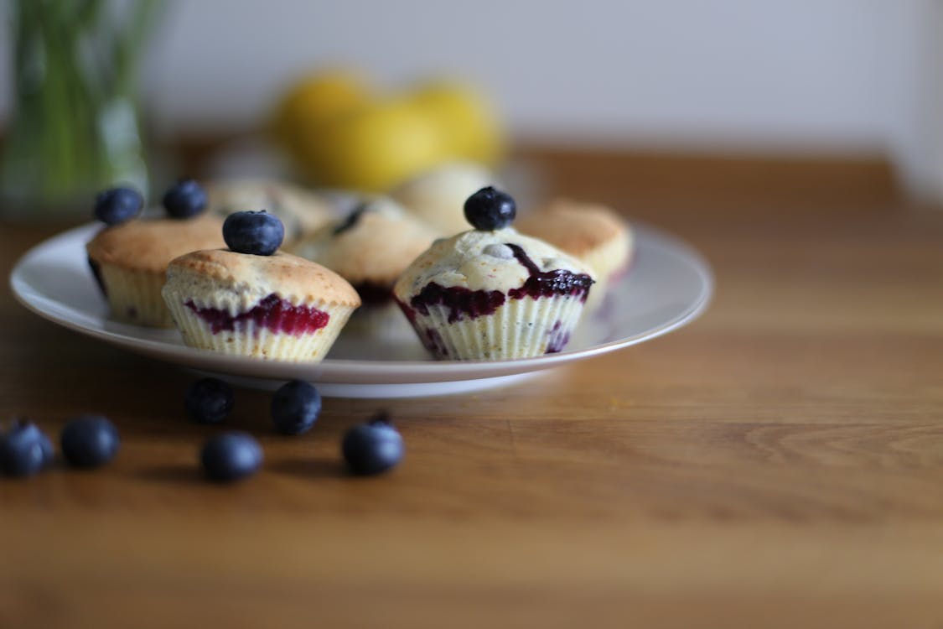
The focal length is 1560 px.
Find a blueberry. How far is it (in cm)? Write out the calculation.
Location: (231, 456)
Opposite edges: (201, 462), (261, 451)
Apparent size = √((261 - 201)² + (462 - 451)²) = 61 px
Physical size ≈ 1.7 cm
Distance from the camera = focal length · physical size / apparent size = 1560 · 1.7 / 61 = 43.5 cm
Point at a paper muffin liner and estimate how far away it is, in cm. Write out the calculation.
Location: (251, 328)
Opposite edges: (173, 315), (337, 335)
Apparent size = √((337 - 173)² + (335 - 315)²) = 165 px
Physical size ≈ 5.2 cm
Distance from the camera = focal length · physical size / apparent size = 1560 · 5.2 / 165 = 49.2 cm
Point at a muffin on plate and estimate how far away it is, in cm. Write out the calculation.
Location: (493, 289)
Opposite edges: (393, 289), (589, 288)
Apparent size = √((589 - 393)² + (289 - 288)²) = 196 px
Physical size ≈ 6.3 cm
Distance from the camera = focal length · physical size / apparent size = 1560 · 6.3 / 196 = 50.1 cm
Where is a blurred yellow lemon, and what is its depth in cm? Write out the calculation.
Location: (377, 147)
Opposite edges: (311, 163), (438, 132)
Apparent size = √((438 - 311)² + (163 - 132)²) = 131 px
Physical size ≈ 6.7 cm
Distance from the camera = focal length · physical size / apparent size = 1560 · 6.7 / 131 = 79.8 cm
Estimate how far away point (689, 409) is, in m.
0.513
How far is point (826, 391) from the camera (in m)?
0.533
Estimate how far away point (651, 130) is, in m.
0.961
